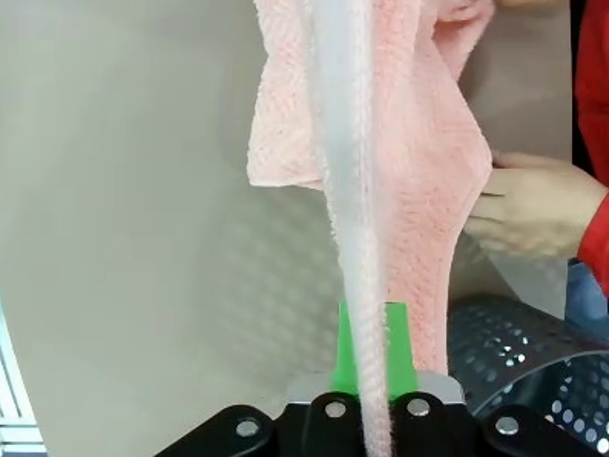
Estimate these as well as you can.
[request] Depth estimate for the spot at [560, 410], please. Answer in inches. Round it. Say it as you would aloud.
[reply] Twenty-two inches.
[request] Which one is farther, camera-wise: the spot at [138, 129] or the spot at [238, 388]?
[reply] The spot at [238, 388].
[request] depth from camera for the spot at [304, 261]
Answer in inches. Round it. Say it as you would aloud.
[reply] Twenty-one inches.
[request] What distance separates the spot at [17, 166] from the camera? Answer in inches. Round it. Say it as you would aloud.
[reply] Eighteen inches.
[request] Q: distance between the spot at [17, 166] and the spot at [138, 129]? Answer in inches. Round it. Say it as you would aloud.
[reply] Five inches.
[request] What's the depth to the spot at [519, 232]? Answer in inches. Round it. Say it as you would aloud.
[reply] Eighteen inches.
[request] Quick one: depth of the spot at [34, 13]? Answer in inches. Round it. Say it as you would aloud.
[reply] Seventeen inches.
